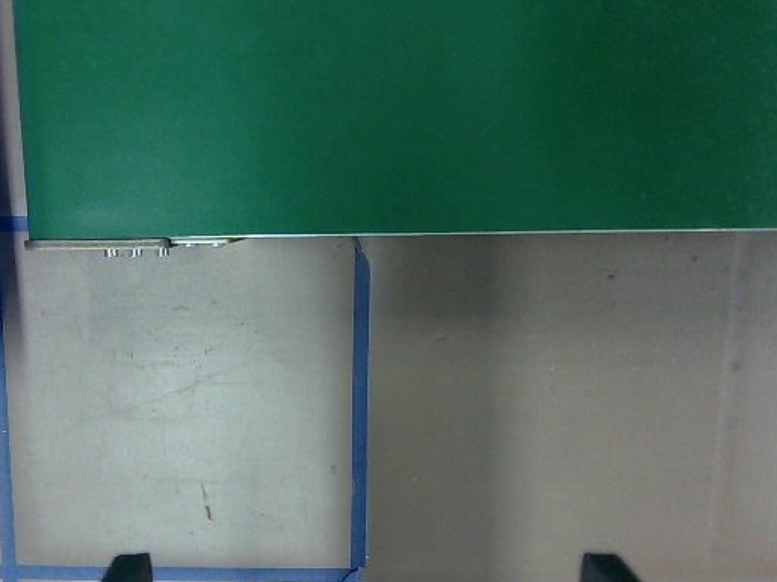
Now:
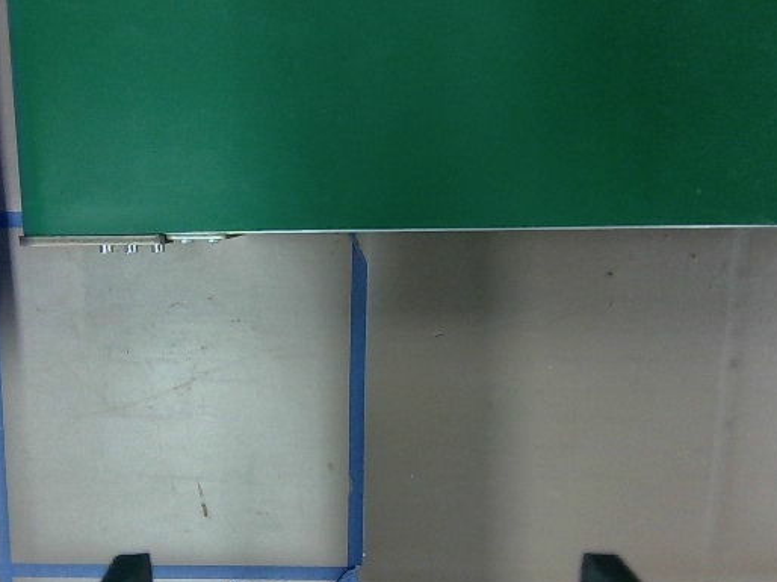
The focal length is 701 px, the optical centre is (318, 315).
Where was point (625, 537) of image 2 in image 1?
[626, 539]
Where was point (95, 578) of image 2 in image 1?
[98, 580]
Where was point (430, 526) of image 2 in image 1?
[432, 528]
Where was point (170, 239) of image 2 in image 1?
[174, 243]
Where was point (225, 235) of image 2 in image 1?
[229, 239]
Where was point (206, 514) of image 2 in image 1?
[210, 517]
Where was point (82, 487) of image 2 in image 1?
[86, 490]
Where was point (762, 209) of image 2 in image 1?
[762, 212]
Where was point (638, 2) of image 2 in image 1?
[638, 7]
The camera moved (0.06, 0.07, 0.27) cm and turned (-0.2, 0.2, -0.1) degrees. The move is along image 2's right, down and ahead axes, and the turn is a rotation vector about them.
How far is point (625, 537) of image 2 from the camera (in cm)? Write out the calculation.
In image 1: (626, 539)
Lens distortion: small
With the camera's turn undone = (626, 539) rotated by (0.2, -0.2, 0.1) degrees = (622, 537)
Parallax in x = 622 − 625 = -3 px, too small to triangulate
Depth ≈ 47.1 cm
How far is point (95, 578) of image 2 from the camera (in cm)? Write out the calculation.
In image 1: (98, 580)
Lens distortion: small
With the camera's turn undone = (98, 580) rotated by (0.2, -0.2, 0.1) degrees = (95, 577)
Parallax in y = 577 − 578 = -1 px, too small to triangulate
Depth ≈ 47.8 cm
